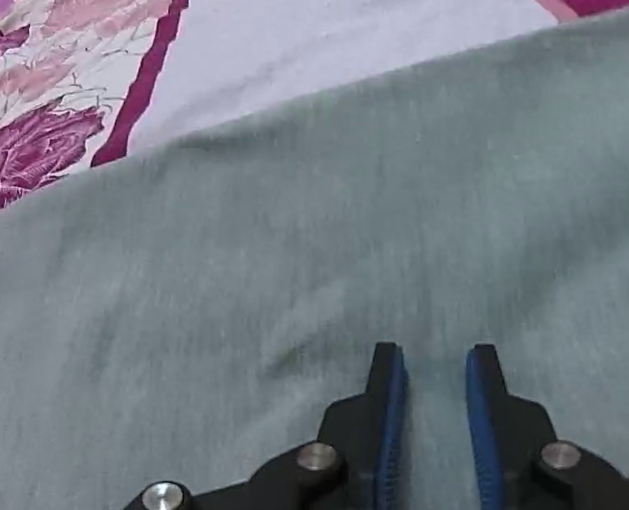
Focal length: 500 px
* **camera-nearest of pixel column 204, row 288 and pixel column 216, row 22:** pixel column 204, row 288
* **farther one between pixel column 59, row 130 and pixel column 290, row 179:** pixel column 59, row 130
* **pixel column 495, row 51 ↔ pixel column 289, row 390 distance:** 0.15 m
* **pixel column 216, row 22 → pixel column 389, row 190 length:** 0.19 m
